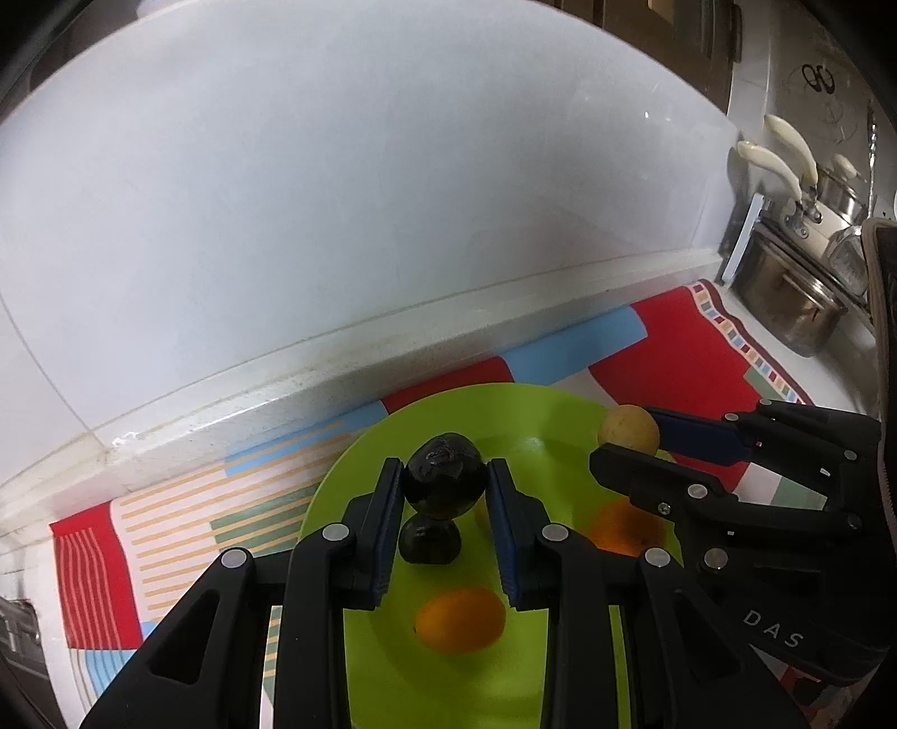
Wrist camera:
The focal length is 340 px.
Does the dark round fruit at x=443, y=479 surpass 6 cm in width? no
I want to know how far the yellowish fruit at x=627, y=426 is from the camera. That's 12.3 cm.
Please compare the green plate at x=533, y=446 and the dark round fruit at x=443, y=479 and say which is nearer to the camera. The dark round fruit is closer.
